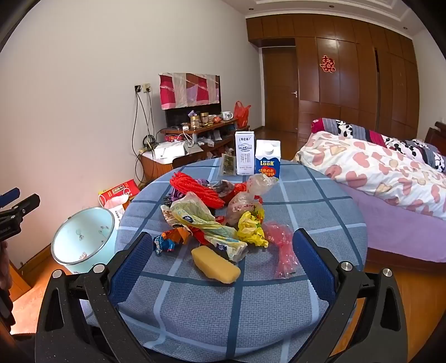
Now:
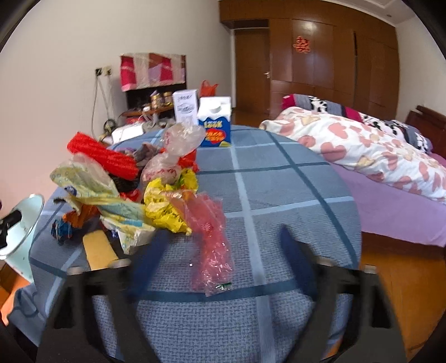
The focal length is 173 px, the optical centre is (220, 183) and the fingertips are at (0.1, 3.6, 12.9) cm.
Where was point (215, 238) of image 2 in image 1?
[287, 248]
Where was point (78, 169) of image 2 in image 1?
[192, 204]
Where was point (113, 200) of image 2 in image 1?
[218, 225]
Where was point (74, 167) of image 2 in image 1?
[190, 203]
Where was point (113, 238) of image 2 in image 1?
[221, 250]
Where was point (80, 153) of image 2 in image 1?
[191, 192]
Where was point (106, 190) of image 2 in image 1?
[212, 219]
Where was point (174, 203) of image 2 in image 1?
[259, 228]
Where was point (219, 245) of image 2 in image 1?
[290, 251]
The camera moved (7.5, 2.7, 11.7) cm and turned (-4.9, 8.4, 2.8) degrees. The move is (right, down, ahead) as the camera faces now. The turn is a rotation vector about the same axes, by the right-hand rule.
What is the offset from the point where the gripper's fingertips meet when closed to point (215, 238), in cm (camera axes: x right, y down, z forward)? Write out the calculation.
In image 1: (287, 248)
Lens distortion: too large to triangulate
Depth by eye ≈ 14.9 cm
Right of the camera ≈ -0.5 cm
Down from the camera ≈ 4.9 cm
From the fingertips = (right, down, depth) - fingertips = (-0.5, 4.9, 14.9) - (0.1, 3.6, 12.9) = (-0.6, 1.3, 2.0) cm
Would closing now pinch that exact spot? no
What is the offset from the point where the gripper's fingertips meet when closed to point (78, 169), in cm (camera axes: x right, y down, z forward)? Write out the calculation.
In image 1: (192, 204)
Lens distortion: too large to triangulate
Depth by eye ≈ 14.0 cm
Right of the camera ≈ -15.4 cm
Down from the camera ≈ -1.5 cm
From the fingertips = (right, down, depth) - fingertips = (-15.4, -1.5, 14.0) - (0.1, 3.6, 12.9) = (-15.5, -5.1, 1.1) cm
Would closing now pinch that exact spot? no
